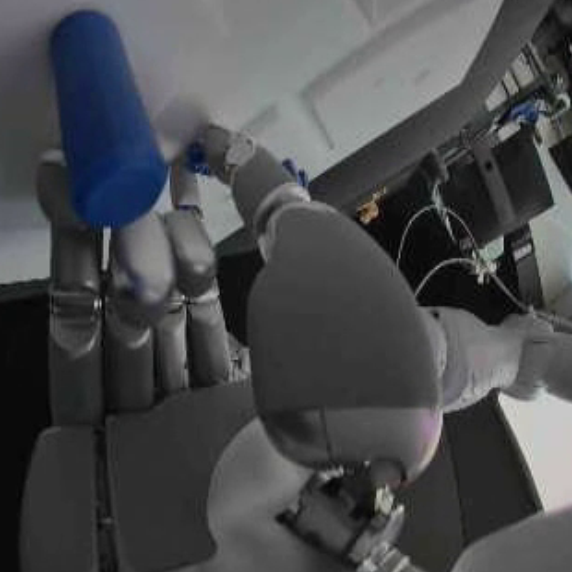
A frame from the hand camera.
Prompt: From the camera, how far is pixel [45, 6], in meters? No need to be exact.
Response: The depth is 0.02 meters.

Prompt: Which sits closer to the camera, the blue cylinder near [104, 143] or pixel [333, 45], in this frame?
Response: Pretty sure it's the blue cylinder near [104, 143].

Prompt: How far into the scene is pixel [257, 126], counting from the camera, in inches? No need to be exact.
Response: It's roughly 5 inches from the lens.

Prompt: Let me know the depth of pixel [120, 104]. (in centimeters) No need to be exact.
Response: That's 3 centimeters.

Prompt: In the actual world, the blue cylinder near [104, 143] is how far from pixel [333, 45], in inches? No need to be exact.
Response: About 5 inches, straight-line.

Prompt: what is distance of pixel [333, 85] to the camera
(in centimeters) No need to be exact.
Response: Approximately 12 centimeters.

